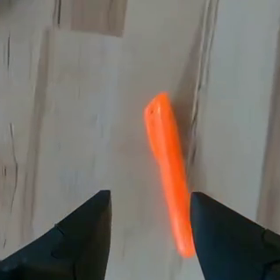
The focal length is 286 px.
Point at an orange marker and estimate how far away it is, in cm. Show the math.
Position in the image: (168, 168)
Endpoints: (153, 98), (194, 255)
Apparent size = sqrt((194 - 153)^2 + (255 - 98)^2) = 162 px
True size: about 8.1 cm
Depth = focal length * true size / apparent size = 286 * 8.1 / 162 = 14.3 cm
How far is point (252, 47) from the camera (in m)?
0.148
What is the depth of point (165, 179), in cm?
14.1
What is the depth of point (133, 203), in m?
0.149
